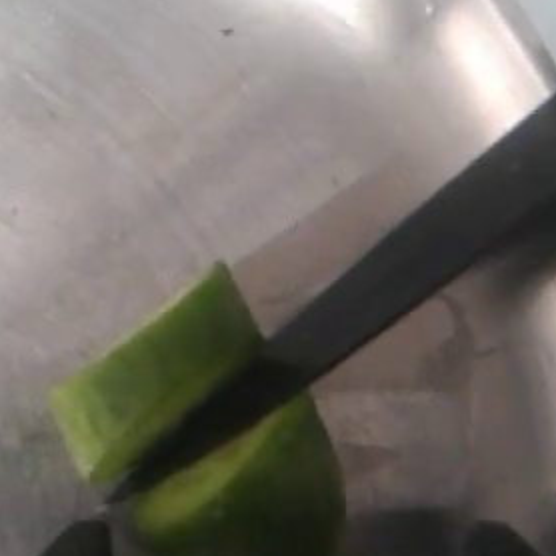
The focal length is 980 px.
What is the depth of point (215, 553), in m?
0.118
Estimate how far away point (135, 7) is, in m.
0.138
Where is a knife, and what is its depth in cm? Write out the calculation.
Pixel: (511, 191)
Endpoints: (481, 156), (529, 217)
Span in pixels = √((529 - 481)² + (217 - 156)²) = 78 px
True span ≈ 1.1 cm
Depth = focal length · true span / span in pixels = 980 · 1.1 / 78 = 13.8 cm
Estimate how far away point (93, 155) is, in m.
0.133
